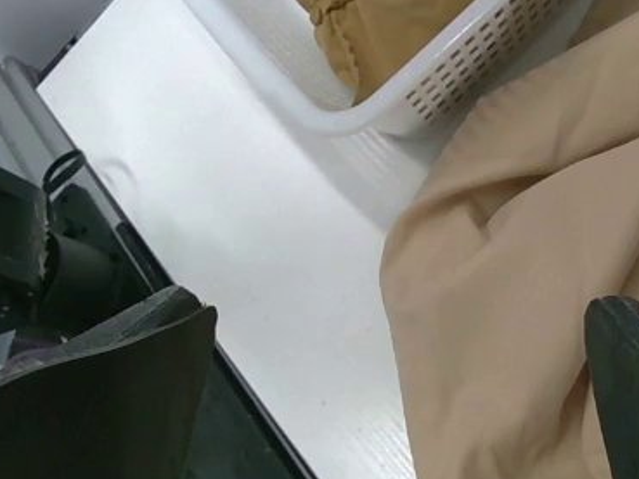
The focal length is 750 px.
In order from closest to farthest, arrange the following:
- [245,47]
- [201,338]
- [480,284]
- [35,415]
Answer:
[35,415]
[201,338]
[480,284]
[245,47]

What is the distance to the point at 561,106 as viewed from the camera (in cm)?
38.9

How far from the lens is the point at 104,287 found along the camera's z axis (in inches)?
20.95

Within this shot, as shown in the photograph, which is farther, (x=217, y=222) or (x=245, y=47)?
(x=217, y=222)

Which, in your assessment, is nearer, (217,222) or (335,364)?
(335,364)

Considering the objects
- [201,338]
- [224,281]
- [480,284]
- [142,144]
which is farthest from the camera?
[142,144]

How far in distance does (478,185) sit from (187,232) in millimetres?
233

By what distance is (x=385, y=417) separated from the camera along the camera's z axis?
0.427m

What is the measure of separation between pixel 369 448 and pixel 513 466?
10.5cm

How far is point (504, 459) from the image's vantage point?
34.1cm

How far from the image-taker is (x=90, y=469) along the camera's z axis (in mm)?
97

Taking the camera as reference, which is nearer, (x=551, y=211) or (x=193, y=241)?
(x=551, y=211)

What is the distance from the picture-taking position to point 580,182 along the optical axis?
367 millimetres

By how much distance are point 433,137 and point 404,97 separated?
0.082 meters

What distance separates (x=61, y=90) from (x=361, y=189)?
0.333 meters

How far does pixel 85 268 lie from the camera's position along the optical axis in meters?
0.520

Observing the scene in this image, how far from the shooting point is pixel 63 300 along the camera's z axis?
508 millimetres

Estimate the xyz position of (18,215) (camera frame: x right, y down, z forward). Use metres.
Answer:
(-0.176, -0.015, 0.464)

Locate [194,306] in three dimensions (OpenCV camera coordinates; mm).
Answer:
(-23, 12, 143)

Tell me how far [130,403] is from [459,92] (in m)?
0.359

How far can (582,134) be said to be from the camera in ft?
1.267

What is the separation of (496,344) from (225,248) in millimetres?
232

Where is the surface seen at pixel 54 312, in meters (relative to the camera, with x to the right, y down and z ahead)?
(-0.168, 0.046, 0.506)
